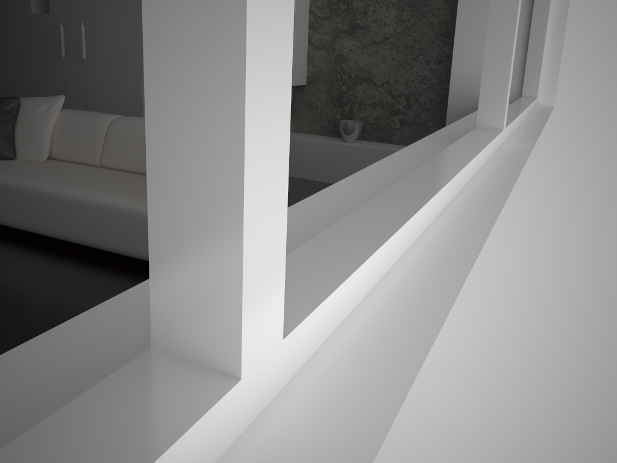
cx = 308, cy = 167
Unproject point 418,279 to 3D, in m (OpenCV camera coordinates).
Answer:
(0.18, 0.18, 0.88)

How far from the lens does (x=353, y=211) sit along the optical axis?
1.02 metres

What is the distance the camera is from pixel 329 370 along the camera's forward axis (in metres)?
0.62

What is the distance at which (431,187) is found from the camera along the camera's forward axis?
123 cm

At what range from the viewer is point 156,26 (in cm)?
47

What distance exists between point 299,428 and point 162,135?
0.31 meters

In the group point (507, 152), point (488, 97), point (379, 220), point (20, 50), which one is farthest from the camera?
point (20, 50)

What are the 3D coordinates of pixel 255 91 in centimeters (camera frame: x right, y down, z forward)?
(-5, -6, 45)

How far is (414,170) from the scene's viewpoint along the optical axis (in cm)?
139

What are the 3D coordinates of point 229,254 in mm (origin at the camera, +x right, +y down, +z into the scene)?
(-71, 78, 477)

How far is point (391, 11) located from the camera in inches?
185

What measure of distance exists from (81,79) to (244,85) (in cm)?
637

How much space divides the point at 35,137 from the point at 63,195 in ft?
3.18

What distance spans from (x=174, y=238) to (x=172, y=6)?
211 millimetres

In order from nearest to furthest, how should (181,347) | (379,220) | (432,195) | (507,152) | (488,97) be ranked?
(181,347) < (379,220) < (432,195) < (507,152) < (488,97)

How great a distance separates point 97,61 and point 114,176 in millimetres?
3109

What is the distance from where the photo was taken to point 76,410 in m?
0.45

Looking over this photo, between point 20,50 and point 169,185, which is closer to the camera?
point 169,185

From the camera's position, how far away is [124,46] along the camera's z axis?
5.79m

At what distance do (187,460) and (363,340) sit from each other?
303 mm

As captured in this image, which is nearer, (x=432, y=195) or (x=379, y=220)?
(x=379, y=220)

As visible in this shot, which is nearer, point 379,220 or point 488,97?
point 379,220

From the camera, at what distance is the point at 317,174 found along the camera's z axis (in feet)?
16.4
